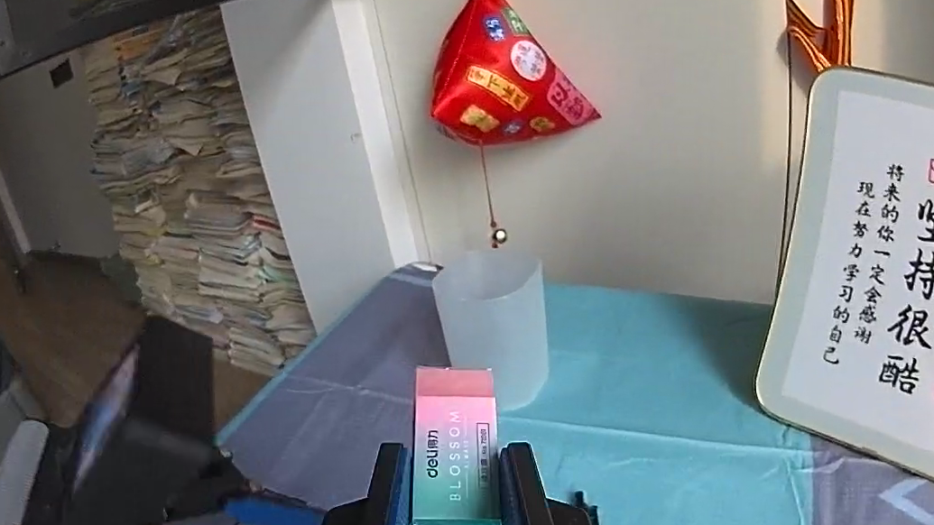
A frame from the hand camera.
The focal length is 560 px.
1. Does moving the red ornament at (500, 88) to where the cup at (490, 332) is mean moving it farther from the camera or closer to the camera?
Closer
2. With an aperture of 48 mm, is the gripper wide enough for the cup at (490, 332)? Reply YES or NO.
NO
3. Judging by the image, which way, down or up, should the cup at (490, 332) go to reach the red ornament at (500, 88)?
Up
